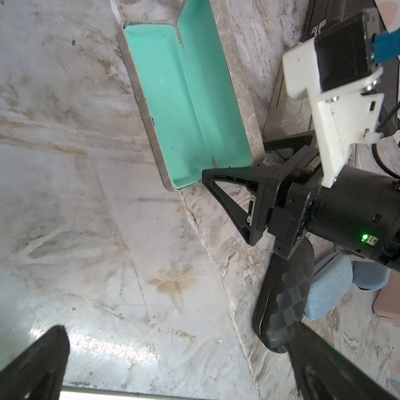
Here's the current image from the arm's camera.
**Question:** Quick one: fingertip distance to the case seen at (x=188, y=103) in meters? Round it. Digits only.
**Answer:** 0.23

